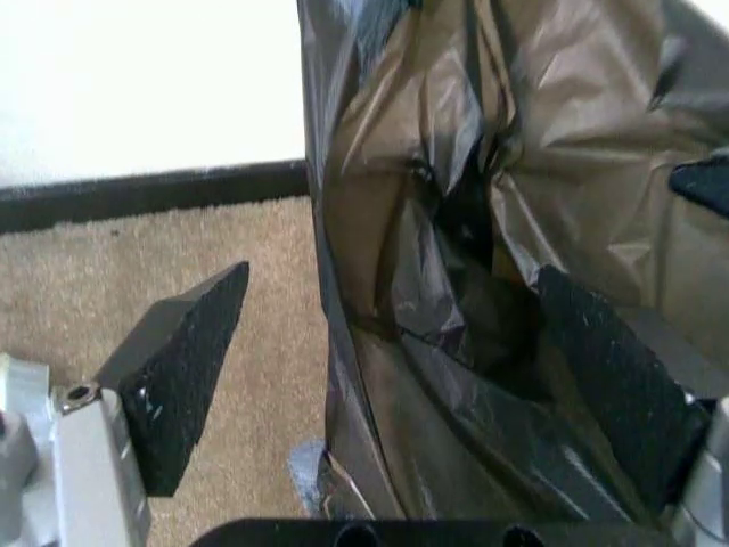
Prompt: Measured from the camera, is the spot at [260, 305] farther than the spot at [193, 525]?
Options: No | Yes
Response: Yes

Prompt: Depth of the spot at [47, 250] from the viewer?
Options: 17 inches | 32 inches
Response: 17 inches

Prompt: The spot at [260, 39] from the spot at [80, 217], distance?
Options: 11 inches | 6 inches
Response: 11 inches

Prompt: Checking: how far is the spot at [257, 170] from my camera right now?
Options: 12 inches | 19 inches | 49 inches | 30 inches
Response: 19 inches

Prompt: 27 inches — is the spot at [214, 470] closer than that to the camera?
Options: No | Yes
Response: Yes

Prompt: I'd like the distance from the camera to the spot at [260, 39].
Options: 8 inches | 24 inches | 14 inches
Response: 14 inches

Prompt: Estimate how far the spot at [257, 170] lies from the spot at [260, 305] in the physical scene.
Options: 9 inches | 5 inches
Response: 5 inches

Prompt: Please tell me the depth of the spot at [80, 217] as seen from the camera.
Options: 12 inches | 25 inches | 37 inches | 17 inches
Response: 17 inches

